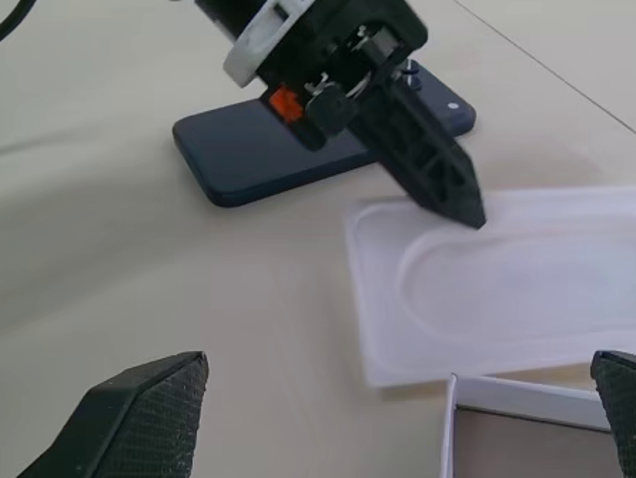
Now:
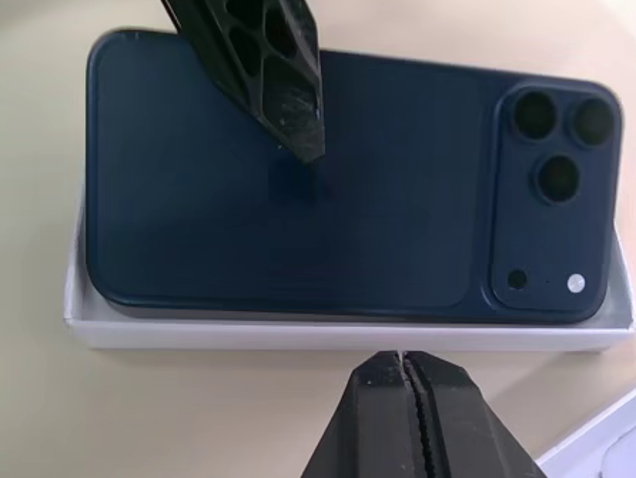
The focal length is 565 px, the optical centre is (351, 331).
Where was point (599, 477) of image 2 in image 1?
out of view
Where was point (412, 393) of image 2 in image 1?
on the gripper
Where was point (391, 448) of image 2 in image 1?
on the gripper
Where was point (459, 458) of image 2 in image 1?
on the gripper
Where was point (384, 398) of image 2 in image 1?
on the gripper
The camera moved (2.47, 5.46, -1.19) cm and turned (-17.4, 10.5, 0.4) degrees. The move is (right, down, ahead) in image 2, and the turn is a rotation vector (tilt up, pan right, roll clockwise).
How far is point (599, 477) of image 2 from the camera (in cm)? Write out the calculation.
Match in image 1: out of view, so can't triangulate
Depth ≈ 18.4 cm
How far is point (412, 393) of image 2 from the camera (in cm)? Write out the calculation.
Match in image 1: it moves with the camera, so can't triangulate
Depth ≈ 7.9 cm
